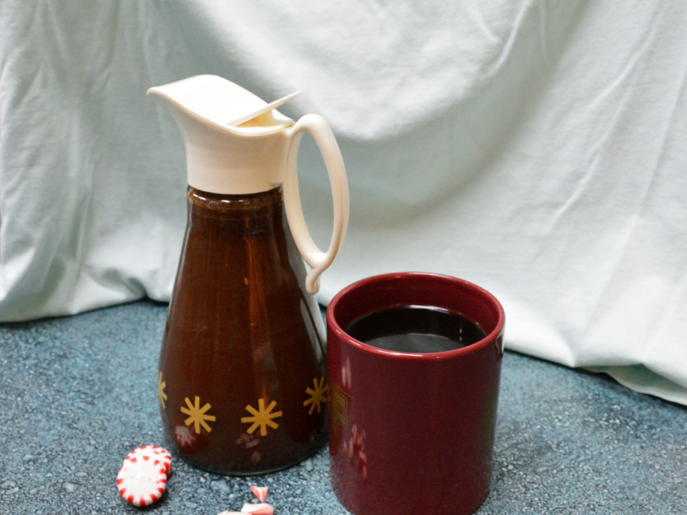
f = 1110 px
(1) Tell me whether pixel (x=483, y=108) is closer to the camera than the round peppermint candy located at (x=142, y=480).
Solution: no
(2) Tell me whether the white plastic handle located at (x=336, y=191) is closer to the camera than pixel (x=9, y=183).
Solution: yes
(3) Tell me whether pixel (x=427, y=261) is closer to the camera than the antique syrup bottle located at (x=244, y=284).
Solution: no
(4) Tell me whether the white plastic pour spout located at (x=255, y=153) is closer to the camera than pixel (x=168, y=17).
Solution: yes
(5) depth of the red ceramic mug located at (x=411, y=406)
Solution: I'd estimate 50.5 cm.
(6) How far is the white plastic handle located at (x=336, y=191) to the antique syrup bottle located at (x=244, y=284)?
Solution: About 6.4 cm.
